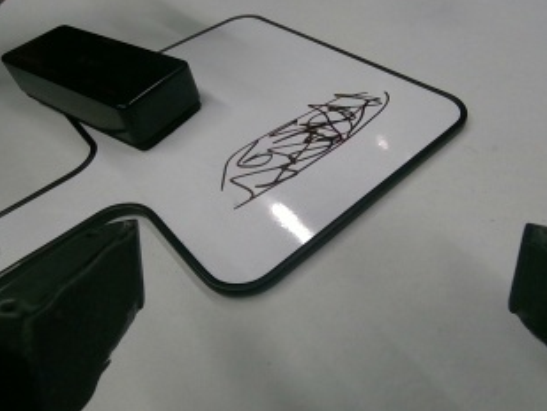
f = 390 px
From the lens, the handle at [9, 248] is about 176 millimetres away.
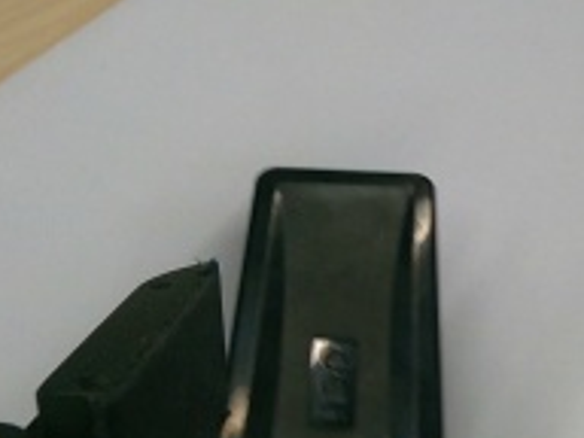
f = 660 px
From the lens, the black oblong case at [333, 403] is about 143 millimetres away.
